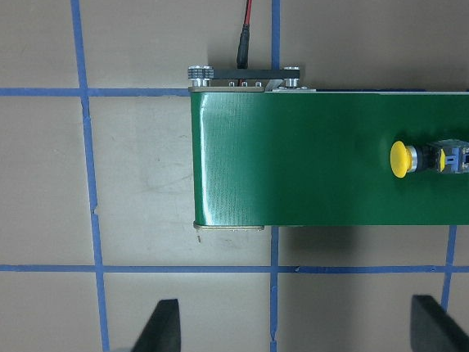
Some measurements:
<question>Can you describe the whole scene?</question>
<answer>A green, flat-topped conveyor-like platform sits on a pale surface marked with blue grid lines, with metal knobs and a cable along its upper edge. On the right of the platform lies a small object with a round yellow end, a black middle and a bluish-grey body. Two dark gripper fingers show at the bottom of the picture.</answer>
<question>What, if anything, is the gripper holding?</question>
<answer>The gripper isn't holding anything; its dark fingers are apart at the bottom of the view.</answer>
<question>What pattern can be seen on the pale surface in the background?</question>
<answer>Blue lines cross it to form a grid of large squares.</answer>
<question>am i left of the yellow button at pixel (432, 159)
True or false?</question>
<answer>true</answer>
